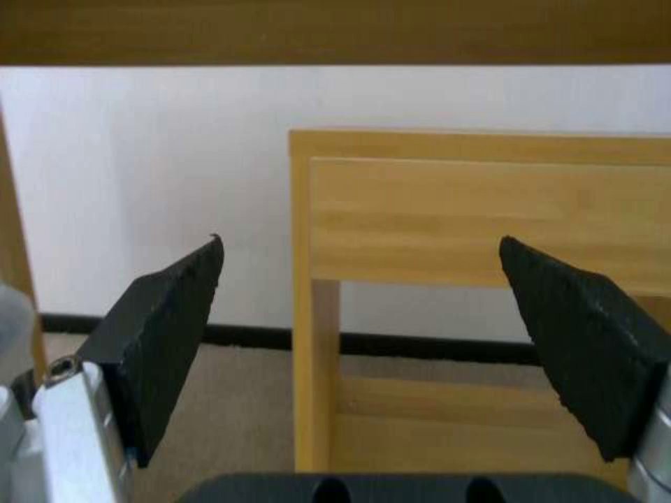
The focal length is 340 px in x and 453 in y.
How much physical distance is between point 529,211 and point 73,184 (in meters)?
1.15

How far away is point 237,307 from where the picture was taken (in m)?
1.00

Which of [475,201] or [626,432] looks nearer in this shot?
[626,432]

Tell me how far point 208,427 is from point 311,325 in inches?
23.03

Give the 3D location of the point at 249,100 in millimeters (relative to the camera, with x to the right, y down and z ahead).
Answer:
(-221, -289, 873)

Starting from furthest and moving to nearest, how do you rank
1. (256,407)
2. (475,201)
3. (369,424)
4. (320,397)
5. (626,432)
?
(256,407) → (369,424) → (320,397) → (475,201) → (626,432)

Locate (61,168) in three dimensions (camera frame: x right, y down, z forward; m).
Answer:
(-0.780, -0.175, 0.962)

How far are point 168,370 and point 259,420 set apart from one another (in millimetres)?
770

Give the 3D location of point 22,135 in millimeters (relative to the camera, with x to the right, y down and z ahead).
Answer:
(-881, -244, 950)

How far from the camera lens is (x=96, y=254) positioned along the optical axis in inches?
39.90

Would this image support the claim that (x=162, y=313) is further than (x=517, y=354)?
No

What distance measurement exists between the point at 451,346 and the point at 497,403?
0.33m

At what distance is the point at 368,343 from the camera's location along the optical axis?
3.257 feet

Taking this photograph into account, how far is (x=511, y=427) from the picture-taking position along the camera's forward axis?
626mm

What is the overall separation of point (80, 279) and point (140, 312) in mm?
1209

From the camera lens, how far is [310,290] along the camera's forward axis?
0.987ft

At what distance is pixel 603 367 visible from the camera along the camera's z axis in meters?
0.08

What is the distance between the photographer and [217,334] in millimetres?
1023

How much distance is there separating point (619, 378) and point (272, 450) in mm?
743

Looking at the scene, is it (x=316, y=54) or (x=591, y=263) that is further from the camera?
(x=316, y=54)

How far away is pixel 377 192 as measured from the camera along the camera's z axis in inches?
10.72

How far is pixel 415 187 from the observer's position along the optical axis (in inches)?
10.61

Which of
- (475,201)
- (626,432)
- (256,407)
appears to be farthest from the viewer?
(256,407)
